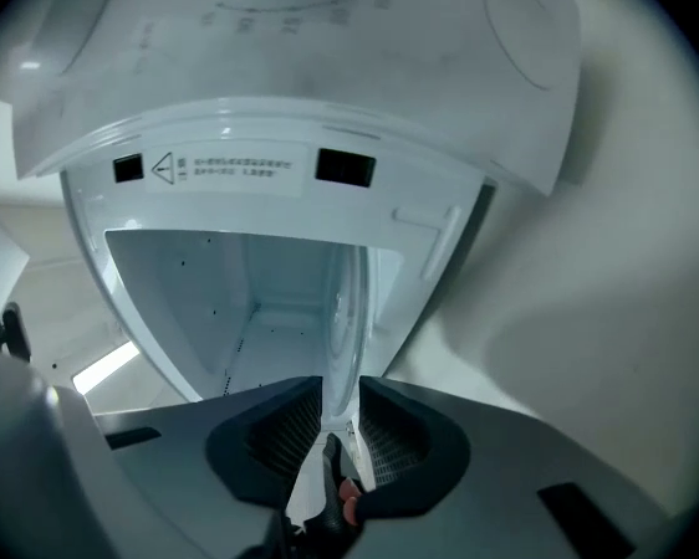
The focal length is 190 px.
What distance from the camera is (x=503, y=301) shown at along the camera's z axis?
71 mm

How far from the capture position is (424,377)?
4.72 inches

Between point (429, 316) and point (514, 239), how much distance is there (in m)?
0.07

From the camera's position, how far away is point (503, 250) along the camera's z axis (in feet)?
0.24

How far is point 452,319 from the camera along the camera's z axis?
0.10 meters

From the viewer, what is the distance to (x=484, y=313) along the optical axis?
0.08 meters

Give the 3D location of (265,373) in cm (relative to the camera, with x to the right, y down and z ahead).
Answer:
(-13.6, 15.3, 26.9)

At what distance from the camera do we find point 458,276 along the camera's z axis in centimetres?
10.2

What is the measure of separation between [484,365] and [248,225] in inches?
5.37

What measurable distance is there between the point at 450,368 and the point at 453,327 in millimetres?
24

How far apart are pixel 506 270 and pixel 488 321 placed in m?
0.03

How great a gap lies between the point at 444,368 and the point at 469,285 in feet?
0.17

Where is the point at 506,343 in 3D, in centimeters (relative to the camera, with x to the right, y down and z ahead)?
(6.8, 2.7, 6.6)

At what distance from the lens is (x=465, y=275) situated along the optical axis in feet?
0.32

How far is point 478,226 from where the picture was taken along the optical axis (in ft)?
0.29

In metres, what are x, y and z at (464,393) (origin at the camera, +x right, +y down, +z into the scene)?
(0.070, 0.068, 0.092)

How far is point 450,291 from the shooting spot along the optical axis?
10.6 cm

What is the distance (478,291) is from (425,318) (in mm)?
47
